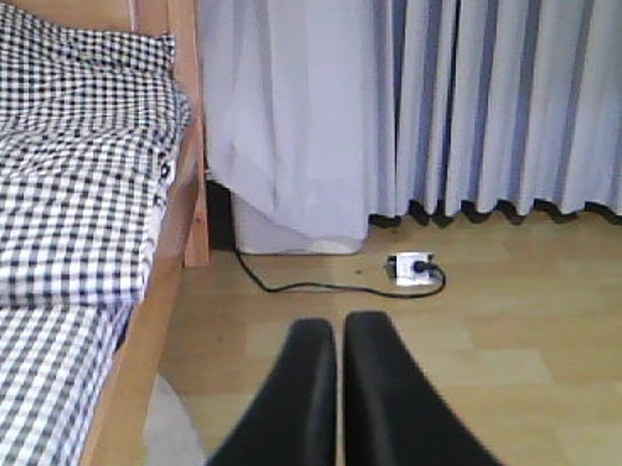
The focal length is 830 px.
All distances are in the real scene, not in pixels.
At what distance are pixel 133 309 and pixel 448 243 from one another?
1248mm

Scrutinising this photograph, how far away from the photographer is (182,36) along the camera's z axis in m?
1.85

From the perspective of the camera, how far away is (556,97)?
2.19m

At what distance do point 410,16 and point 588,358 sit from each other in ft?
2.98

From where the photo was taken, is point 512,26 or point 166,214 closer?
point 166,214

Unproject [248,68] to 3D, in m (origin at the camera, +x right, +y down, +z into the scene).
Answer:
(-0.148, -0.391, 1.977)

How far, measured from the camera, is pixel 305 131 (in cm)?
202.2

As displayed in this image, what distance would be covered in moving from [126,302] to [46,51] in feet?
2.85

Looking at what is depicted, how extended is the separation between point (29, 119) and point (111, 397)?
2.259 feet

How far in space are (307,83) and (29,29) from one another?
2.077 ft

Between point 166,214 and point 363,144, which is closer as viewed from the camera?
point 166,214

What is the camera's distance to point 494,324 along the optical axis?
1887mm

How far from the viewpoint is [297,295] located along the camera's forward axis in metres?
1.99

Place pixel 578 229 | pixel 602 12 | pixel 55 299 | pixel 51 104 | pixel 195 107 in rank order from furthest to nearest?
1. pixel 578 229
2. pixel 602 12
3. pixel 195 107
4. pixel 51 104
5. pixel 55 299

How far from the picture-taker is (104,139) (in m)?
1.32

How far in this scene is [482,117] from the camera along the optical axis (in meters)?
2.20

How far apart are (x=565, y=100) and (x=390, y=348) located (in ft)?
7.35

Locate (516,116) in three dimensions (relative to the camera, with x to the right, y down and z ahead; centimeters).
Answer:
(54.9, -31.2, 221.7)

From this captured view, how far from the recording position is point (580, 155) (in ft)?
7.36

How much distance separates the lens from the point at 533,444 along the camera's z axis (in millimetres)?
1540

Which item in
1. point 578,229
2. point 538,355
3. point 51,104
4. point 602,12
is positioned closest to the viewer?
point 51,104

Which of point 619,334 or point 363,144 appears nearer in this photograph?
point 619,334

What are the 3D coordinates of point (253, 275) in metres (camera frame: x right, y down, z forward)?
(-0.139, 0.102, 2.073)
